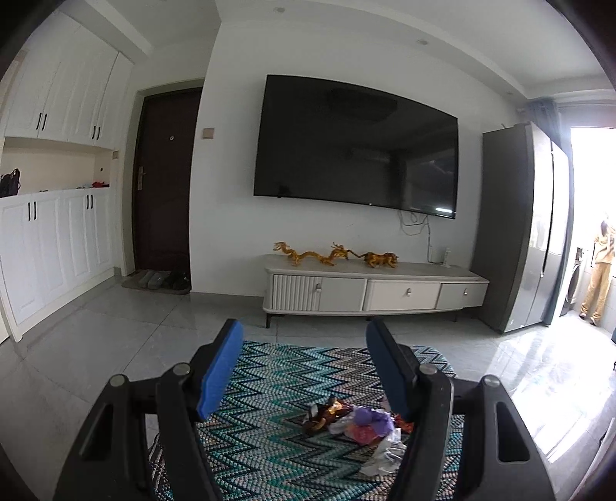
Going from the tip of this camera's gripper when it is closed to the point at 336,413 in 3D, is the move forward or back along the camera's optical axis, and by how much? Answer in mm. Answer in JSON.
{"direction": "forward", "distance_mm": 193}

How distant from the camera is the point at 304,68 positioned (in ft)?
4.32

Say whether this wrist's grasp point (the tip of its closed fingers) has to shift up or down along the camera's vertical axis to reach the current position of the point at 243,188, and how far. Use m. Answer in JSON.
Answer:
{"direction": "up", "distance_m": 0.511}

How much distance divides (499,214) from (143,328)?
111.40 inches

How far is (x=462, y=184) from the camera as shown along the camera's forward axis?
164.0 centimetres

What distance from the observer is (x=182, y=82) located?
1578 millimetres

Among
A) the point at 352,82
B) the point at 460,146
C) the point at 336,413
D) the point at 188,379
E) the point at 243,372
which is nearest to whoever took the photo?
the point at 188,379

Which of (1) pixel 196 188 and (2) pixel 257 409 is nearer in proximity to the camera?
(2) pixel 257 409

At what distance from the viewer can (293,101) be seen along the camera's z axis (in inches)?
51.80

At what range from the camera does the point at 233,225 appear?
5.112 ft

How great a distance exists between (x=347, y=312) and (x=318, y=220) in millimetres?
645

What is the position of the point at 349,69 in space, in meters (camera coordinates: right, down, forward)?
(0.339, -1.433, 1.339)

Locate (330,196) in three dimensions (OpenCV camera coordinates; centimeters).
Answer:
(16.9, -41.6, 152.2)

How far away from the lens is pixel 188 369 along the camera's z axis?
0.07m

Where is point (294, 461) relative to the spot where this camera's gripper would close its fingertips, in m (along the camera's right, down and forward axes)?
(-0.015, 0.262, 0.122)

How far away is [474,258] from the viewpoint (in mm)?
1799

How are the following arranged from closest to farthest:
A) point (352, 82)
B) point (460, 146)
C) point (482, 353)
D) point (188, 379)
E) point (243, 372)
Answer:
point (188, 379) → point (243, 372) → point (482, 353) → point (352, 82) → point (460, 146)

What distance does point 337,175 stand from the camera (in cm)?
148.4

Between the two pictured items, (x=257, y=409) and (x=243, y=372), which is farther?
(x=243, y=372)

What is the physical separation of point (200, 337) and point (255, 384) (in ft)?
3.36

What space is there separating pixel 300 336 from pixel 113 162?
7.968 feet

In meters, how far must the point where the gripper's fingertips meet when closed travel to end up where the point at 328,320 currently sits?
1.52

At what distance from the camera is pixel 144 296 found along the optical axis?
162.4 centimetres

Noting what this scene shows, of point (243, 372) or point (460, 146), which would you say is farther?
point (460, 146)

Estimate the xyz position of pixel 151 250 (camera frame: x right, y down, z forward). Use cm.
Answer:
(-162.4, -9.9, 212.6)

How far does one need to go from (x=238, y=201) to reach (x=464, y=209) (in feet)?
6.10

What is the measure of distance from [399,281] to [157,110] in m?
2.80
